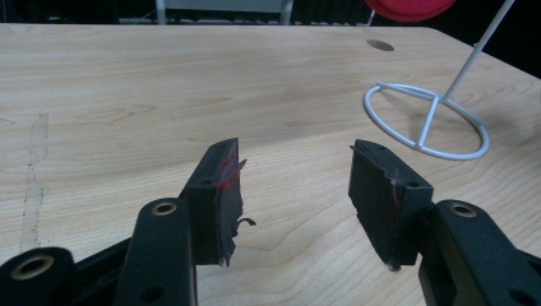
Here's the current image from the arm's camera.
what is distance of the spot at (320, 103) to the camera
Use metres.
0.299m.
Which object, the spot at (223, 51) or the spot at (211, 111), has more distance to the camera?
The spot at (223, 51).
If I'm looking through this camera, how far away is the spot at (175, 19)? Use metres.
1.850m.
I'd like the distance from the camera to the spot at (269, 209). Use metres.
0.186m.
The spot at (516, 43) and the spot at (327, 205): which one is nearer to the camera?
The spot at (327, 205).
